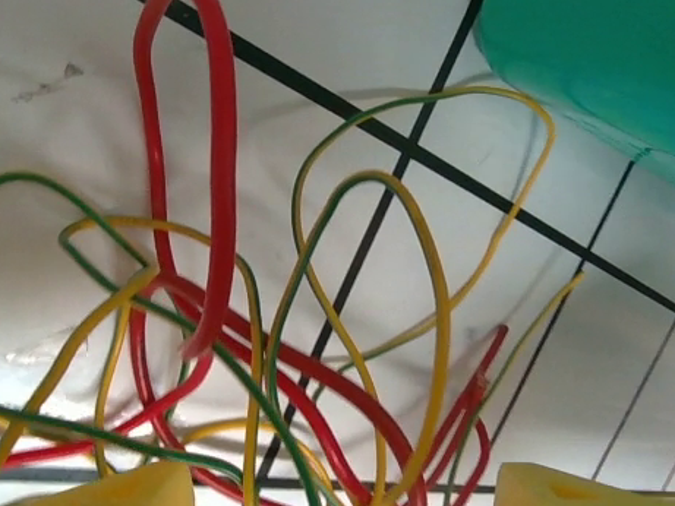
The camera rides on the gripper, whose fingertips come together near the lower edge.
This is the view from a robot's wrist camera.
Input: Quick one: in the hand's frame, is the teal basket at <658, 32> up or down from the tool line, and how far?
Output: up 0.066 metres
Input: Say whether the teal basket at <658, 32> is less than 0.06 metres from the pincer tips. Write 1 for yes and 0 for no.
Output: 0
